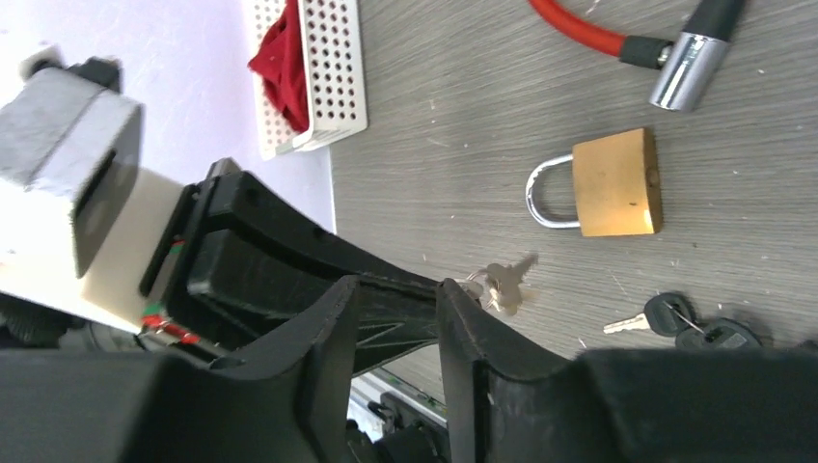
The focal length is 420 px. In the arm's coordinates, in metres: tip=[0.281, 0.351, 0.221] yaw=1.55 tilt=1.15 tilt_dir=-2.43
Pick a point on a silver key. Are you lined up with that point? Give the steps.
Silver key: pixel (635, 323)
Going straight down, the gripper lands at: (668, 241)
Error right in the picture ≈ -0.018 m
Error up in the picture ≈ -0.059 m
Picture right, in the arm's axes = (cos(yaw), sin(yaw)) = (cos(1.55), sin(1.55)) = (0.021, 1.000)
Picture up, in the arm's axes = (-sin(yaw), cos(yaw)) = (-1.000, 0.021)
Move = error right * picture right + error up * picture up = -0.018 * (0.021, 1.000) + (-0.059) * (-1.000, 0.021) = (0.059, -0.019) m
Target = tip + move = (0.281, 0.351) + (0.059, -0.019) = (0.340, 0.332) m
Length of the move = sqrt(0.059^2 + (-0.019)^2) = 0.062 m
Lined up (within 0.02 m)? 0.062 >= 0.02, so no
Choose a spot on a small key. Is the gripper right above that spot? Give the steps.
Small key: pixel (660, 318)
Going straight down, the gripper lands at: (668, 241)
Error right in the picture ≈ 0.001 m
Error up in the picture ≈ -0.050 m
Picture right, in the arm's axes = (cos(yaw), sin(yaw)) = (cos(1.55), sin(1.55)) = (0.021, 1.000)
Picture up, in the arm's axes = (-sin(yaw), cos(yaw)) = (-1.000, 0.021)
Move = error right * picture right + error up * picture up = 0.001 * (0.021, 1.000) + (-0.050) * (-1.000, 0.021) = (0.050, 0.000) m
Target = tip + move = (0.281, 0.351) + (0.050, 0.000) = (0.331, 0.351) m
Length of the move = sqrt(0.050^2 + 0.000^2) = 0.050 m
Lined up (within 0.02 m)? 0.050 >= 0.02, so no
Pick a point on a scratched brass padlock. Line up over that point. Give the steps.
Scratched brass padlock: pixel (614, 169)
Going straight down, the gripper lands at: (668, 241)
Error right in the picture ≈ -0.028 m
Error up in the picture ≈ 0.045 m
Picture right, in the arm's axes = (cos(yaw), sin(yaw)) = (cos(1.55), sin(1.55)) = (0.021, 1.000)
Picture up, in the arm's axes = (-sin(yaw), cos(yaw)) = (-1.000, 0.021)
Move = error right * picture right + error up * picture up = -0.028 * (0.021, 1.000) + 0.045 * (-1.000, 0.021) = (-0.046, -0.027) m
Target = tip + move = (0.281, 0.351) + (-0.046, -0.027) = (0.235, 0.324) m
Length of the move = sqrt((-0.046)^2 + (-0.027)^2) = 0.053 m
Lined up already (within 0.02 m)? 0.053 >= 0.02, so no
